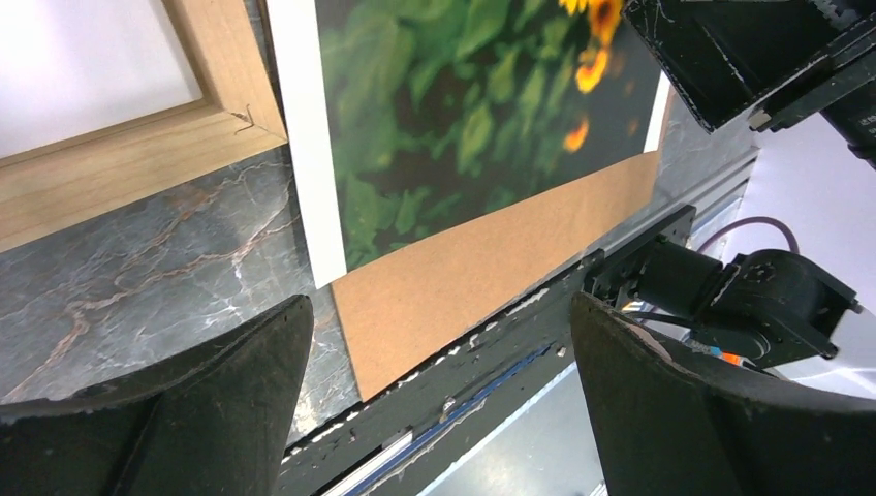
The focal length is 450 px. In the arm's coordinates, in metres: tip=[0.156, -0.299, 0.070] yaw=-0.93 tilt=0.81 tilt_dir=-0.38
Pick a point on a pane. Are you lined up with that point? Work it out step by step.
Pane: at (95, 71)
Where the gripper would land, going straight down: (343, 243)
Gap right in the image: about -0.066 m
Gap up in the image: about 0.074 m
Image right, in the arm's axes = (cos(yaw), sin(yaw)) = (cos(-0.93), sin(-0.93)) = (0.598, -0.802)
Image up, in the arm's axes = (-sin(yaw), cos(yaw)) = (0.802, 0.598)
Move = gap right * image right + gap up * image up = -0.066 * (0.598, -0.802) + 0.074 * (0.802, 0.598) = (0.020, 0.097) m
Goal = tip + move = (0.156, -0.299) + (0.020, 0.097) = (0.176, -0.202) m
Distance to move = sqrt(0.020^2 + 0.097^2) = 0.099 m
Lined up (within 0.02 m)? 0.099 >= 0.02, so no
